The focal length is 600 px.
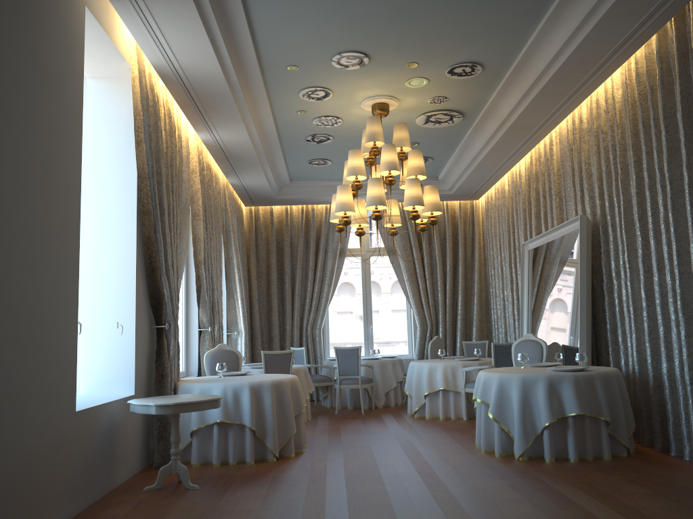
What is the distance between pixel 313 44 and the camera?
630 centimetres

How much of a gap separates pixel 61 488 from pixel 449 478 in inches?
122

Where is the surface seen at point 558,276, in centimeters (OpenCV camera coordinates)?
(284, 22, 803)

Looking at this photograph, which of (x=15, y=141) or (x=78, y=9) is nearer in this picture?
(x=15, y=141)

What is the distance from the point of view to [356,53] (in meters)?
6.49

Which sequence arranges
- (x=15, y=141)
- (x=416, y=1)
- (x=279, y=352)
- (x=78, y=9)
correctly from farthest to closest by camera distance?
(x=279, y=352), (x=416, y=1), (x=78, y=9), (x=15, y=141)

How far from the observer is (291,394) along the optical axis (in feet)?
21.9

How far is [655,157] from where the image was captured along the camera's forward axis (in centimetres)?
603

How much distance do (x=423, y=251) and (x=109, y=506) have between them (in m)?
8.89

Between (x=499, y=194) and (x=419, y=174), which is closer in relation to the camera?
(x=419, y=174)

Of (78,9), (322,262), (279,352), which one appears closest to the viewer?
(78,9)

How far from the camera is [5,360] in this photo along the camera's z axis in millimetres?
3585

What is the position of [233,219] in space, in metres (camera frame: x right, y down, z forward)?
(-2.05, -0.73, 10.86)

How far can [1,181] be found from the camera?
11.8 ft

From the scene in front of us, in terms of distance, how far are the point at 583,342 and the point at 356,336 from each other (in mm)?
12500

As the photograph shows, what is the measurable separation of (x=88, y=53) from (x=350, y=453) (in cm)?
488

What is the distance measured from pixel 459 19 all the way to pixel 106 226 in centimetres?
410

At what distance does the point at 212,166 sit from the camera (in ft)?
31.4

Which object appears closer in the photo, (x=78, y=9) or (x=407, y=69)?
(x=78, y=9)

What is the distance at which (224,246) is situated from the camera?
10.8 meters

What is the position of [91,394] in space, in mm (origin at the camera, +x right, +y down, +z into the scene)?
(-2502, 1332, 5893)

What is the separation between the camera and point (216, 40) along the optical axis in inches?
226

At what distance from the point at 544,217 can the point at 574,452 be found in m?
4.29
